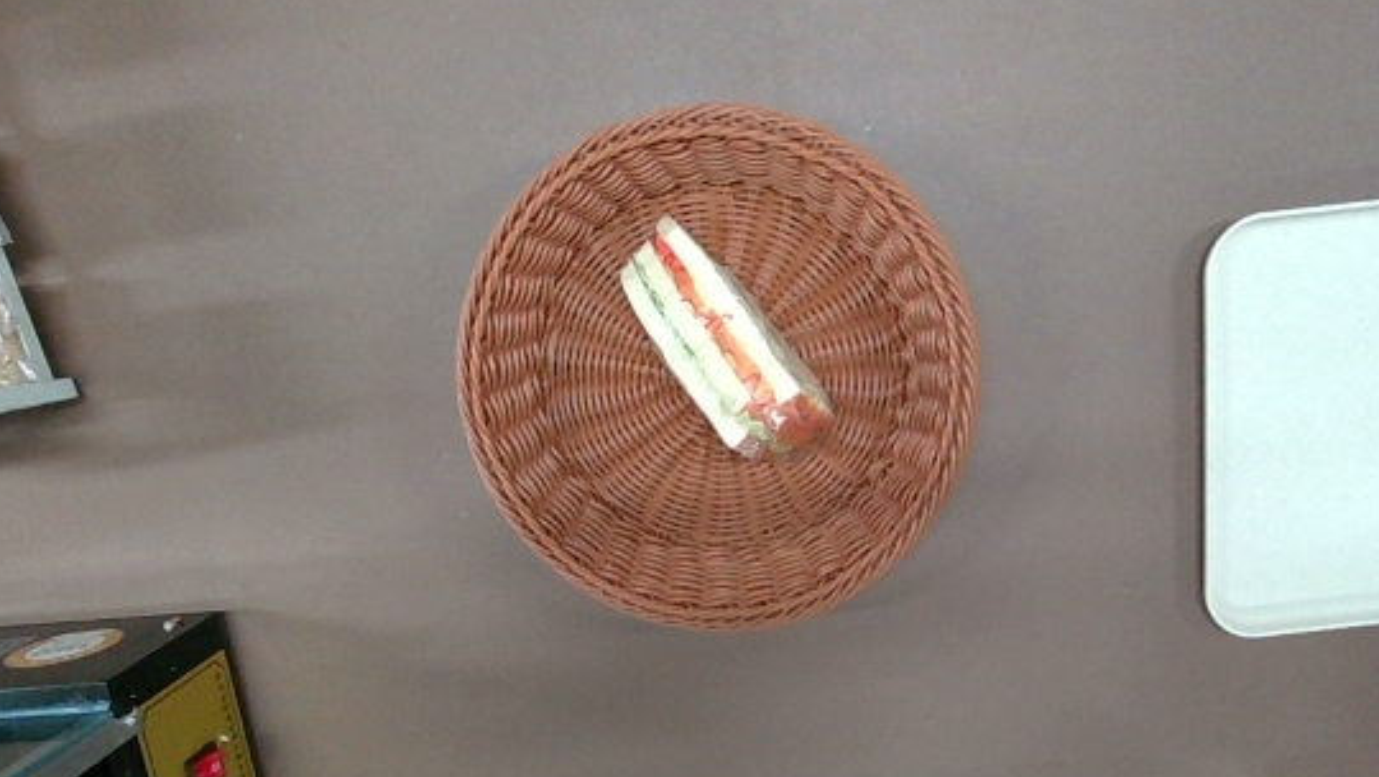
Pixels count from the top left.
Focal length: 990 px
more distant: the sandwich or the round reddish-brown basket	the round reddish-brown basket
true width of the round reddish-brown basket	28.9cm
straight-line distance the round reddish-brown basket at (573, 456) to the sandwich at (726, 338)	15.7cm
